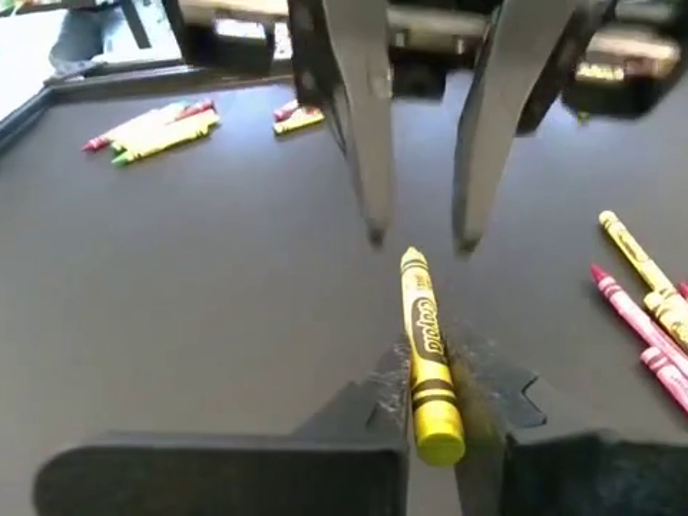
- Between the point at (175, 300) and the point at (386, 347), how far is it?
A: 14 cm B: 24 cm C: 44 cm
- A
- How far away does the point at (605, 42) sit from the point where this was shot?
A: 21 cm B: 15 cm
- B
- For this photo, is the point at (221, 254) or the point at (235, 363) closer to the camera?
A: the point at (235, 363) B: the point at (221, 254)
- A
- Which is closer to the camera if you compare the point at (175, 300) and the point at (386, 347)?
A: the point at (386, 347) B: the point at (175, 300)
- A
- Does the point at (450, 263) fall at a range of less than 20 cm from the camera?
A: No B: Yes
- A
